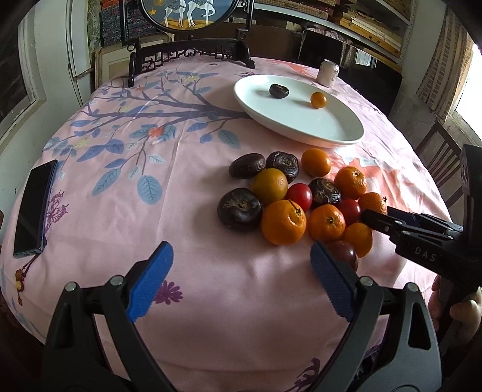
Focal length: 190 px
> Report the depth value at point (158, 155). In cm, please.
21.6cm
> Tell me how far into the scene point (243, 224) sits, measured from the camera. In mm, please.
158mm
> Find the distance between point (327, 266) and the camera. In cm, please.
8.6cm
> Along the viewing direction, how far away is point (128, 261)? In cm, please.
13.4cm
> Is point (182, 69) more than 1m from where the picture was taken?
No
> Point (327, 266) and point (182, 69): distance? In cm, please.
56.7cm
